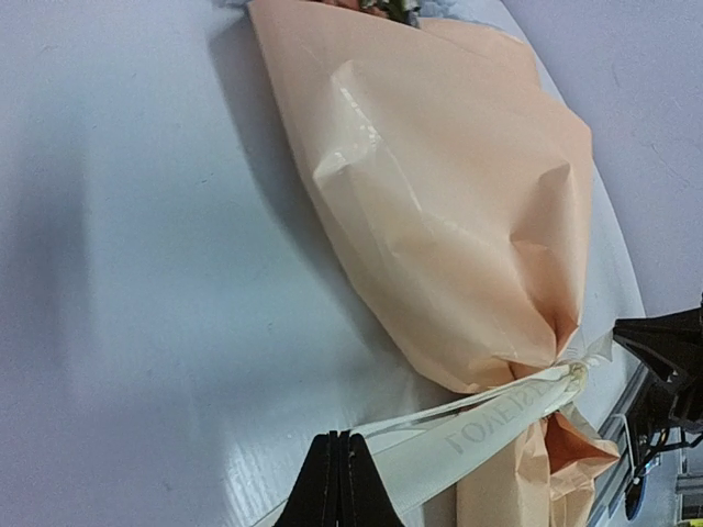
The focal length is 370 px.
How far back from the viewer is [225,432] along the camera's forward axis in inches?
5.40

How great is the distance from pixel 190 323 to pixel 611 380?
431 mm

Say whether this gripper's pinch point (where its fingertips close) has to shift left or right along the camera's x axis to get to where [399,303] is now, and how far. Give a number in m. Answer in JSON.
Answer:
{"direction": "right", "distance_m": 0.025}

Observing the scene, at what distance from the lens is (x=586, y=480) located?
0.550 ft

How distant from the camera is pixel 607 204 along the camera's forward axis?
19.49 inches

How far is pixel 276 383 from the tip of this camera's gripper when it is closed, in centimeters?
6.8

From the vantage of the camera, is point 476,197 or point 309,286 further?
point 309,286

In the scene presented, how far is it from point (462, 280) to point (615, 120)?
603mm

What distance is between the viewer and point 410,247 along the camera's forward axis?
15.1cm

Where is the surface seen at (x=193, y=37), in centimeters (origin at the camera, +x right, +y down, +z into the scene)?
(-9.0, -13.3, 18.9)

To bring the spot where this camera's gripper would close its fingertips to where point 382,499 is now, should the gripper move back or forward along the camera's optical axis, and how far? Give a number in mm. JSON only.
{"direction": "back", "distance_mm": 32}

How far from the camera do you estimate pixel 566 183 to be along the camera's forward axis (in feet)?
0.47

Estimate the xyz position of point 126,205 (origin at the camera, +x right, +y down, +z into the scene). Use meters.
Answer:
(-0.094, -0.022, 0.144)

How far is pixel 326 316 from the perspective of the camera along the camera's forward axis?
0.587 feet

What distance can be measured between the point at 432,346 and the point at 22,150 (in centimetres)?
21.3

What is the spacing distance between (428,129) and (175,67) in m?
0.14

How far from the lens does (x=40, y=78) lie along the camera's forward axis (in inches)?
5.20

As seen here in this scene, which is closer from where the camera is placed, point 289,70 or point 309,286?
point 289,70

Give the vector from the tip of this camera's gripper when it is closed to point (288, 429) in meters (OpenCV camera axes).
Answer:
(-0.024, 0.024, 0.057)

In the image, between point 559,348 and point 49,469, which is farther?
point 559,348

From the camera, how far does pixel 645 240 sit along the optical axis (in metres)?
0.49

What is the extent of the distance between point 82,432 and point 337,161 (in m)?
0.15

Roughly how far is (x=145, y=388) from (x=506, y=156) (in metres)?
0.17

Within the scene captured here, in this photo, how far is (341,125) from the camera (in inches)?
5.60

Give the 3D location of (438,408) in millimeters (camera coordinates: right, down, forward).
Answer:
(42, 66, 150)
